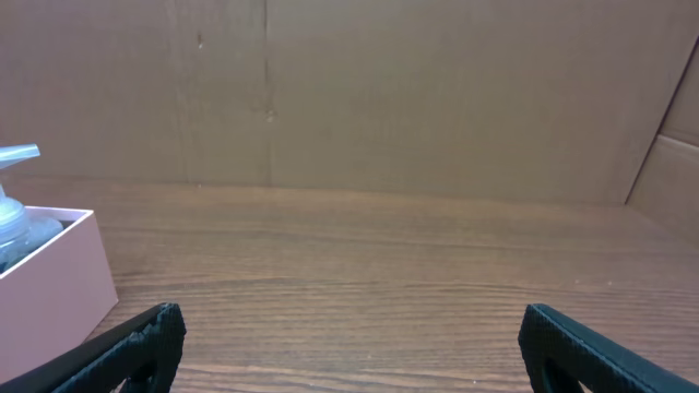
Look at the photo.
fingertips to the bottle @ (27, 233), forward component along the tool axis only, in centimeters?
Estimated 16.4 centimeters.
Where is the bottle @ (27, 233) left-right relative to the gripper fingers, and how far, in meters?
Close to 0.251 meters left.
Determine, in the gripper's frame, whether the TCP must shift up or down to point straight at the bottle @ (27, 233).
It's down in the gripper's frame.
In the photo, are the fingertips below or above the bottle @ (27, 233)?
The fingertips appear below the bottle @ (27, 233) in the photo.
